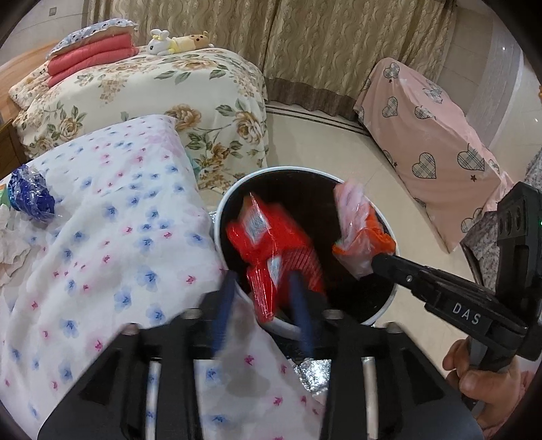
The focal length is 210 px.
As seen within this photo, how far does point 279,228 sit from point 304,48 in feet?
6.188

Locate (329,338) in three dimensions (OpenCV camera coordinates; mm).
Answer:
(27, 45, 69)

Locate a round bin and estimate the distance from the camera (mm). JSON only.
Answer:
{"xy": [382, 310], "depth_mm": 148}

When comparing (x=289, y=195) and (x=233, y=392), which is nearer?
(x=233, y=392)

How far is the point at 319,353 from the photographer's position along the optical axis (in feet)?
0.212

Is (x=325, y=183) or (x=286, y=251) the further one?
(x=325, y=183)

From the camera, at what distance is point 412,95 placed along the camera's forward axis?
1006 mm

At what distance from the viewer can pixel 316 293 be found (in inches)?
3.82

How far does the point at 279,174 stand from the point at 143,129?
19.6cm

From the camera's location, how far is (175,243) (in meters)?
0.139

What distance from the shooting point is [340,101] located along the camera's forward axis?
1.653 meters

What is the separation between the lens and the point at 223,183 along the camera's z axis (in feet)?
2.790

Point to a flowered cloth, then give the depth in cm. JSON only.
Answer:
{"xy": [112, 237], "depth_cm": 13.4}

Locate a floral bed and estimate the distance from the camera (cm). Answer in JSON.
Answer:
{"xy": [152, 91], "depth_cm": 58.6}

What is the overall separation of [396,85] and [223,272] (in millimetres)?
1839

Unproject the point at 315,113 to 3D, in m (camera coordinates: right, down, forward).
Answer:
(0.504, -1.010, 1.705)

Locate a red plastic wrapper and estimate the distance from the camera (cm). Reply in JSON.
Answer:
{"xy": [271, 244], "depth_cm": 14.4}

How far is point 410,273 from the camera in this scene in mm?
117

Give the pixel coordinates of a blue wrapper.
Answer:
(30,196)

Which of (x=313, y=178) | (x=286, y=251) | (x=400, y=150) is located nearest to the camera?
(x=286, y=251)

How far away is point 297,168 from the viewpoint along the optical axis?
0.253 meters

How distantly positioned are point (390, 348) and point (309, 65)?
199.2cm
